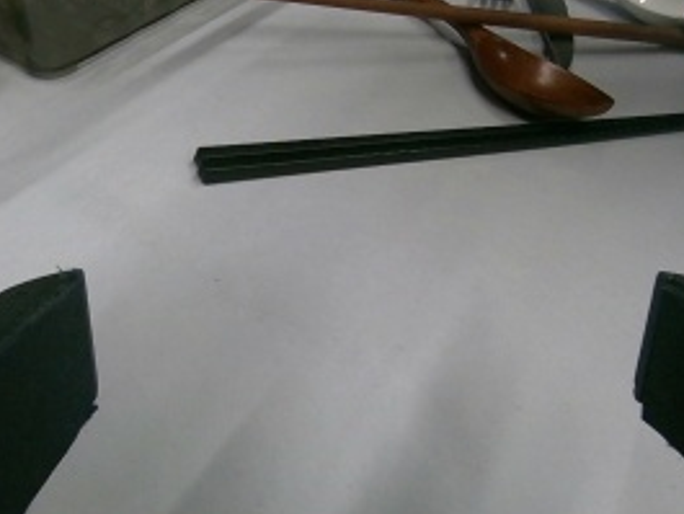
How far from the camera would you say the point at <292, 329> is? Answer in a sentence.

The distance between the lens and the point at <292, 329> is 0.156m.

Depth estimate for the point at <628, 47>, please. Answer in a sentence.

The point at <628, 47> has a depth from the camera of 0.297m.

Is it the wooden chopstick at <478, 14> or the point at <148, 380> that's closer to the camera? Answer in a sentence.

Of the wooden chopstick at <478, 14> and the point at <148, 380>, the camera is closer to the point at <148, 380>.

is the point at <403, 437> behind the point at <465, 143> depth-wise
Yes or no?

No

What's the length of the vector from the point at <465, 143> to the wooden chopstick at <478, 14>? Answer in a sentence.

The distance separating the point at <465, 143> and the wooden chopstick at <478, 14> is roughly 0.080m.

Compute the depth of the brown wooden spoon at <527, 71> in camera coordinates. Answer in a sentence.

The camera sees the brown wooden spoon at <527, 71> at a depth of 0.233m.

